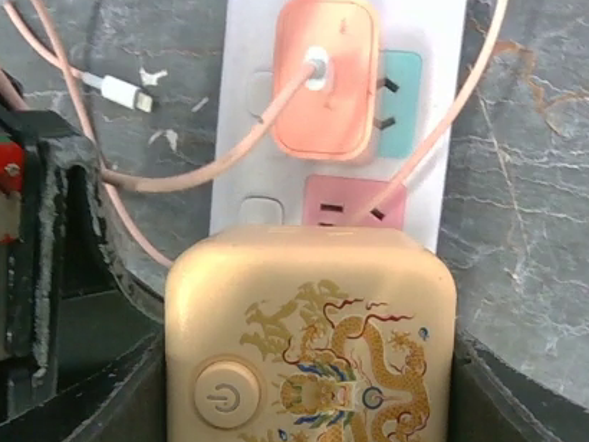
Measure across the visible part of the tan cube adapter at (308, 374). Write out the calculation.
Physical size ≈ 5.4 cm
Opposite edges: (166, 370), (449, 378)
Size in pixels = √((449 - 166)² + (378 - 370)²) = 283 px
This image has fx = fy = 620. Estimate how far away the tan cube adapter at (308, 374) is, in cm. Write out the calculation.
Distance from the camera = focal length × physical size / size in pixels = 620 × 5.4 / 283 = 11.8 cm
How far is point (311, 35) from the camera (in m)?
0.16
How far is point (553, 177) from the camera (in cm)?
22.7
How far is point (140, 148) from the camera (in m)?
0.25
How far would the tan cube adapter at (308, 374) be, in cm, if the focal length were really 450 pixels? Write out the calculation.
Distance from the camera = focal length × physical size / size in pixels = 450 × 5.4 / 283 = 8.6 cm
